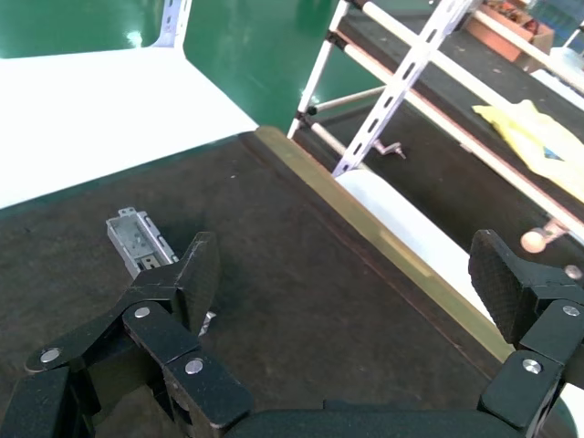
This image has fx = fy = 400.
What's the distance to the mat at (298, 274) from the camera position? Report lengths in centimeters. ~41.6 cm
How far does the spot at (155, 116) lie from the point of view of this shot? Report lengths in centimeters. ~63.1 cm
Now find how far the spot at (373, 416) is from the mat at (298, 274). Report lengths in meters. ~0.345 m
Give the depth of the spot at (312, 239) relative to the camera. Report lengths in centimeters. ~45.2 cm
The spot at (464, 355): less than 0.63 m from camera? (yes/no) Yes
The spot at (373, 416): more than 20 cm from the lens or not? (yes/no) No
